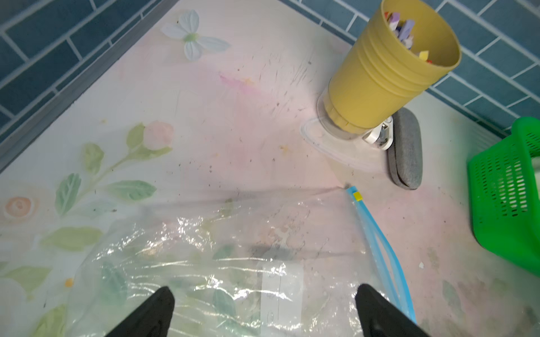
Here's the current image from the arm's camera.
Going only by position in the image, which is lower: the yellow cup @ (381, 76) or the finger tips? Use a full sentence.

The finger tips are lower in the image.

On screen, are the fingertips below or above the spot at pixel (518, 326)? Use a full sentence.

The fingertips appear above the spot at pixel (518, 326) in the picture.

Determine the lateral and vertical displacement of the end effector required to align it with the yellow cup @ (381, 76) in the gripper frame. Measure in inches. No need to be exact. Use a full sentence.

To line the gripper up with the yellow cup @ (381, 76) in its own frame, it should move 6 inches to the right and 4 inches up.

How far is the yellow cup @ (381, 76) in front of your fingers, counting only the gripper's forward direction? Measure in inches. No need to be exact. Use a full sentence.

Along the gripper's pointing direction, the yellow cup @ (381, 76) lies ahead of the fingertips by 8 inches.

